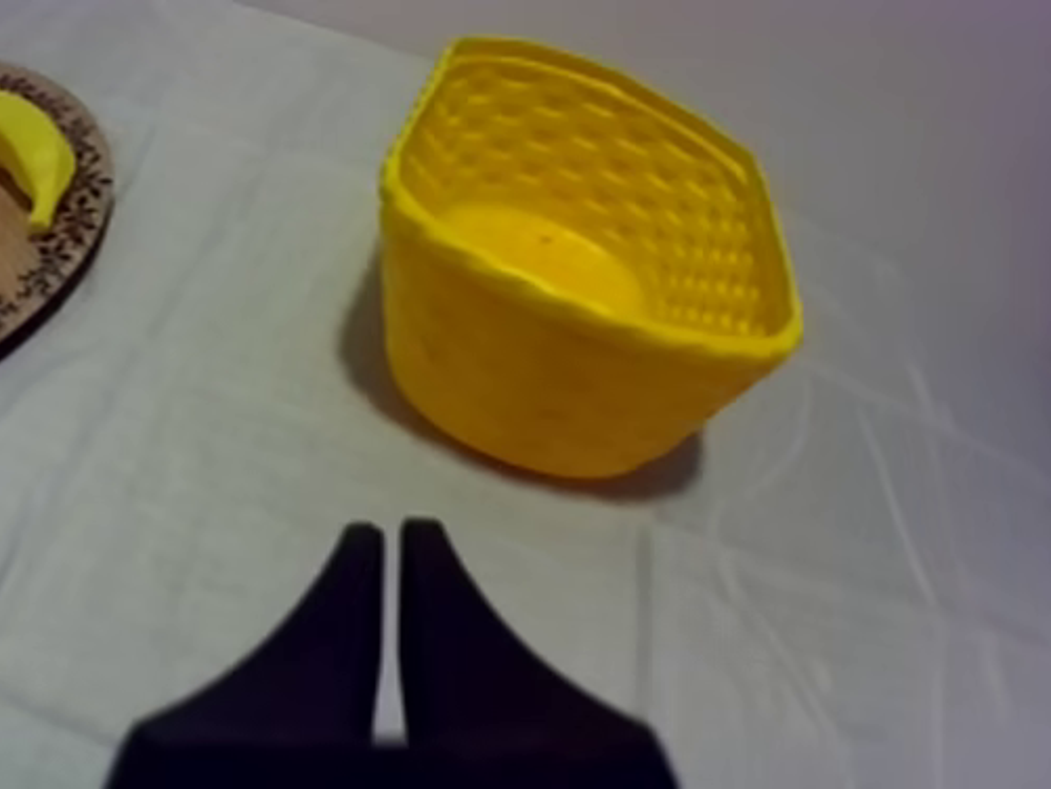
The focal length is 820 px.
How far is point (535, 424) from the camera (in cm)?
31.8
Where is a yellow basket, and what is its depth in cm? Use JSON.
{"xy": [594, 311], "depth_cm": 26.6}
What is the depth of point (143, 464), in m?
0.295
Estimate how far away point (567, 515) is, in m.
0.339
